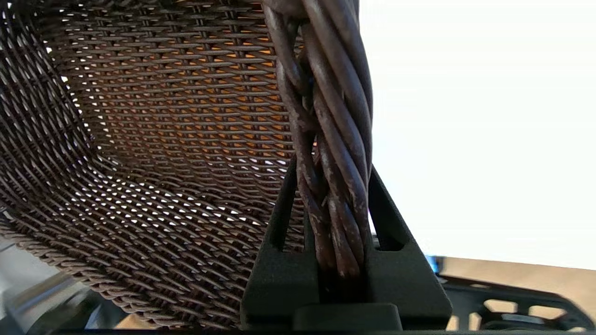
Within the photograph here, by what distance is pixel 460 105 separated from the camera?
326mm

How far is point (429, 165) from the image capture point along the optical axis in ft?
1.169

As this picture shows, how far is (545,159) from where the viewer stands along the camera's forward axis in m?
0.318

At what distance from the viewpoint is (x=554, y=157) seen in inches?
12.40

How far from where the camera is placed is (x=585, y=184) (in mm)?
313

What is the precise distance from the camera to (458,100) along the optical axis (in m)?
0.325

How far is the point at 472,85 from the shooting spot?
0.316 metres

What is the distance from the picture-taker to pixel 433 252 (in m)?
0.374

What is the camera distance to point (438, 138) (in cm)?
34.4
